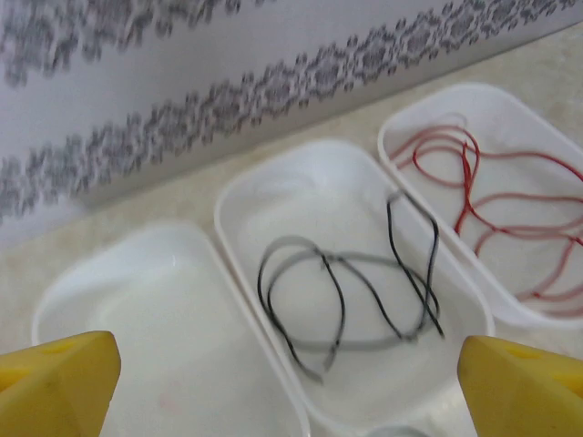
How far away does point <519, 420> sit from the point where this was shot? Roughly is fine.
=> Roughly 7 centimetres.
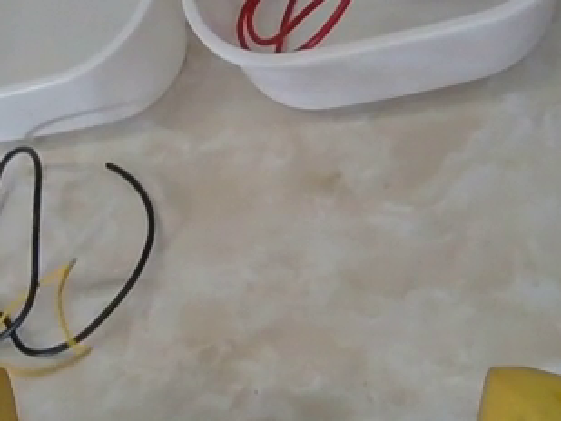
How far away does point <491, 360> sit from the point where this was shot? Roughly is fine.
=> Roughly 28 centimetres.
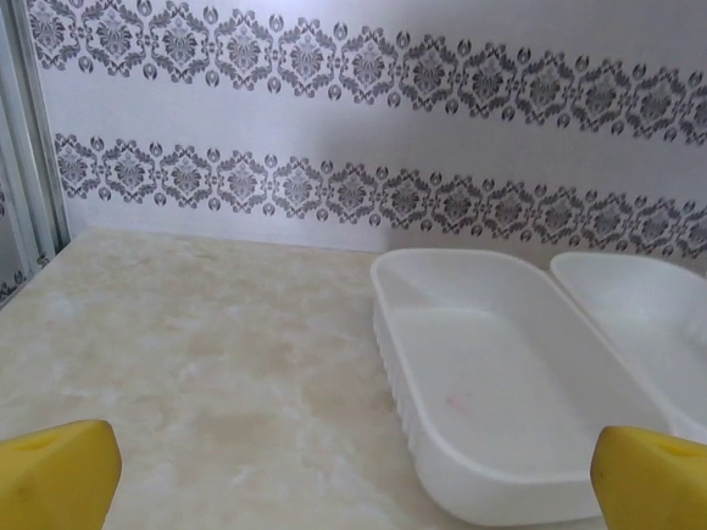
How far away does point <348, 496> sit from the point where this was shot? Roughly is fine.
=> Roughly 29 centimetres.
